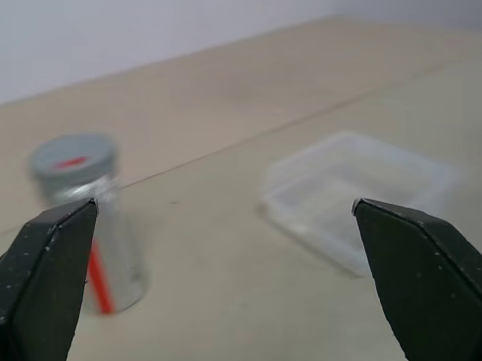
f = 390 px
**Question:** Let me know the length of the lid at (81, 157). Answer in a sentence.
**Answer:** The true length of the lid at (81, 157), not its pixel size, is 5 cm.

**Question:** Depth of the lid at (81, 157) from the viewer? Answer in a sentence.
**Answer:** The estimated depth of the lid at (81, 157) from the camera is 21 cm.

